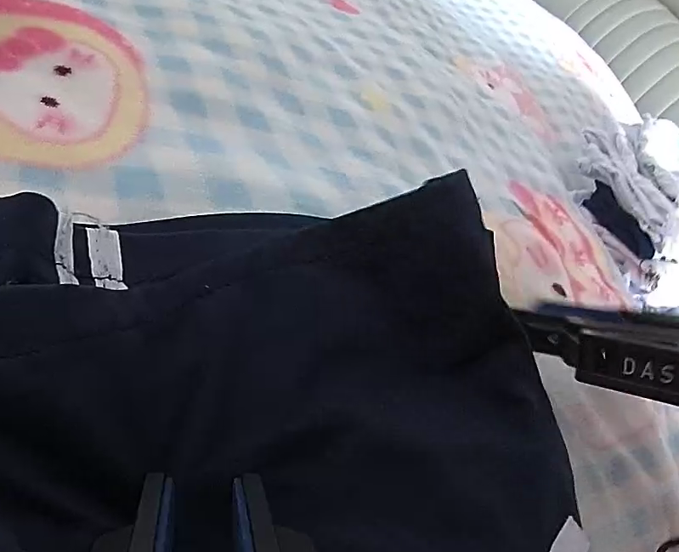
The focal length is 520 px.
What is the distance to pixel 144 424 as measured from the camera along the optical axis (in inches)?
4.09

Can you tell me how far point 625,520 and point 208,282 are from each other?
220 mm

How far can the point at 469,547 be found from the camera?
0.133 metres

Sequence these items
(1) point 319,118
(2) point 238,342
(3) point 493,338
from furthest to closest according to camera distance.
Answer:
(1) point 319,118
(3) point 493,338
(2) point 238,342

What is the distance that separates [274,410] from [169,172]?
0.087 meters

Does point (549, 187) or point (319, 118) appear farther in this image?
point (549, 187)

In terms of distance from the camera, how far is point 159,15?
0.776ft

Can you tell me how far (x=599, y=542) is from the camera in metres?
0.185

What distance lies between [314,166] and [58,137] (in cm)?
10.4

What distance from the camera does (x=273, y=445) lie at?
121mm

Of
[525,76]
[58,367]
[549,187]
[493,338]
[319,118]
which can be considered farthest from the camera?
[525,76]

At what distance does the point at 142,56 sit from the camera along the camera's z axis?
0.203 meters

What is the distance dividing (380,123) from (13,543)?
0.869 feet

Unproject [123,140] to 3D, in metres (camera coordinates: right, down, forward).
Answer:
(-0.069, -0.047, 0.161)

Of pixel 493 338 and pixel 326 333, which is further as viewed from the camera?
pixel 493 338

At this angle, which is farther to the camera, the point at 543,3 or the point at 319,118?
the point at 543,3

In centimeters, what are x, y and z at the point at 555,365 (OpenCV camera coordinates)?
(10.8, 3.9, 24.0)

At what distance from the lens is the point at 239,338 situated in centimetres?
12.8

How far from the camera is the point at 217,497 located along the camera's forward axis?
0.107 meters

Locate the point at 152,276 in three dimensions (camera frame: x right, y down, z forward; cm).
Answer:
(-4.7, -0.1, 12.8)

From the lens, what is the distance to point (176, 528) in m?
0.098

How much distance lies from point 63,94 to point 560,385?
0.243 m

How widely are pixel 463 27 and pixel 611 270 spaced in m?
0.391
